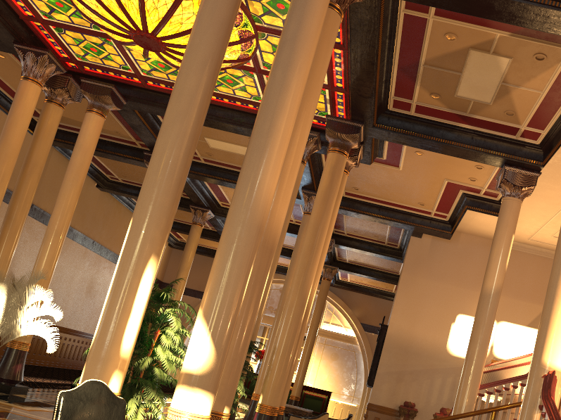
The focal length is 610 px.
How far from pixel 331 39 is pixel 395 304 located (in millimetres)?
10028

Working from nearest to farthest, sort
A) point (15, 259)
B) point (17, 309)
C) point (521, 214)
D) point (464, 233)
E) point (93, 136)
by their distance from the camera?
point (17, 309) < point (93, 136) < point (521, 214) < point (464, 233) < point (15, 259)

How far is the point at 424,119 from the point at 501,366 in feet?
19.8

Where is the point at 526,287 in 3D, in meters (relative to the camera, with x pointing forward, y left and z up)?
(15.19, -6.38, -1.94)

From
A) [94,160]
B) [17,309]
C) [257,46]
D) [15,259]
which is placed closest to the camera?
[257,46]

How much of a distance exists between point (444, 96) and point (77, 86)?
713cm

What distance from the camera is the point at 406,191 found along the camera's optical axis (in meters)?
14.0

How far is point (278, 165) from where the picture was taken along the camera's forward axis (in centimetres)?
576

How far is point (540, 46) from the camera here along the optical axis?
786cm

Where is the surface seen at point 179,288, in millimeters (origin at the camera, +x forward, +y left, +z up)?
(19049, 3025, -2416)

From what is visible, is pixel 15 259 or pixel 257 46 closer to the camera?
pixel 257 46

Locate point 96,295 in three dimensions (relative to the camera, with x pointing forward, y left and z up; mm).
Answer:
(22392, 6434, -3074)

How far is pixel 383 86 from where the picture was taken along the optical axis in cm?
987

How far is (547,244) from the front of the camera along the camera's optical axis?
14.9m

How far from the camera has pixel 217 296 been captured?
5.35 m

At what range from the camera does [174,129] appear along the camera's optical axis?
586 cm

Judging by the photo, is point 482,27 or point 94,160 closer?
point 482,27

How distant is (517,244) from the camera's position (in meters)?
15.5

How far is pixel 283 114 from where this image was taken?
229 inches

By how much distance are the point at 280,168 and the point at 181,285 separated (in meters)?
13.9

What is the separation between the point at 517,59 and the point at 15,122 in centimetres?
840

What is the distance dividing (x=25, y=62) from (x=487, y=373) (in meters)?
11.8
